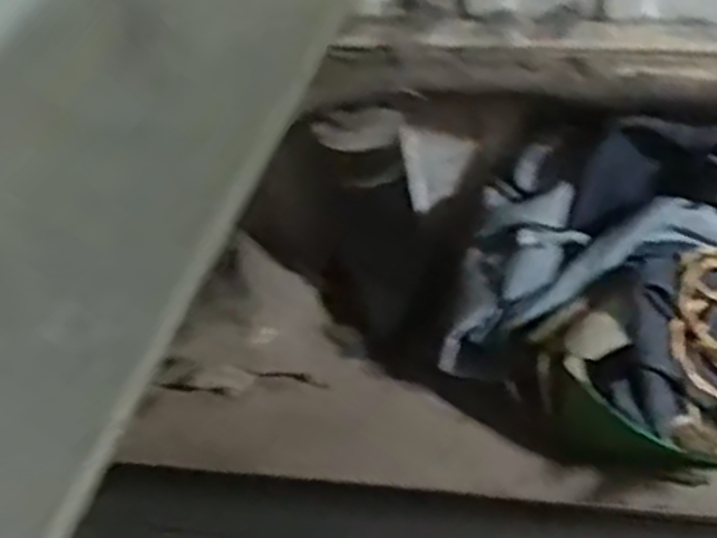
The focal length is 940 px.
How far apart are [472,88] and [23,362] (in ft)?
1.77

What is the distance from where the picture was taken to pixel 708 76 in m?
0.64

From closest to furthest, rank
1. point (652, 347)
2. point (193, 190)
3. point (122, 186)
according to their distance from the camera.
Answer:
point (122, 186)
point (193, 190)
point (652, 347)

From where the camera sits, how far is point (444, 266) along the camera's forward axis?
0.90 m

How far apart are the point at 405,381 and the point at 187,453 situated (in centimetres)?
20.9

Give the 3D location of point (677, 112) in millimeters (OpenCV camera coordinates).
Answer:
(239, -120, 680)

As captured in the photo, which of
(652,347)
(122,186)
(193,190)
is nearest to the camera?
(122,186)

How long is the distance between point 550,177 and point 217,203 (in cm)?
43.5

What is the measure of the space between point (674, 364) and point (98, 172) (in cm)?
44.9

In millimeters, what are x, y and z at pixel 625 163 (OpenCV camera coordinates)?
(211, -85, 725)

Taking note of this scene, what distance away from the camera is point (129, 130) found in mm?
357

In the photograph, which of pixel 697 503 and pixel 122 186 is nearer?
pixel 122 186

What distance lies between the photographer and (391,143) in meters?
0.80

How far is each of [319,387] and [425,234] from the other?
0.18 m

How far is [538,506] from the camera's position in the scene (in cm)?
77.4

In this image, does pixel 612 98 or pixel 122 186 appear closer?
pixel 122 186

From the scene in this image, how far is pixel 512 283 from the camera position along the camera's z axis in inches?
30.42

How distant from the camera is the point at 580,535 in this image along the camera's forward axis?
755mm

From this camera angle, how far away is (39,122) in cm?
30.2

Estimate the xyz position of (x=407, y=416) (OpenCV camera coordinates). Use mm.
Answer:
(49, 141, 901)

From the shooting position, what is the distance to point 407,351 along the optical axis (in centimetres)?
92.4

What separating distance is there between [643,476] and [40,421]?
0.56 metres

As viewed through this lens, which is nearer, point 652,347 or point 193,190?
point 193,190
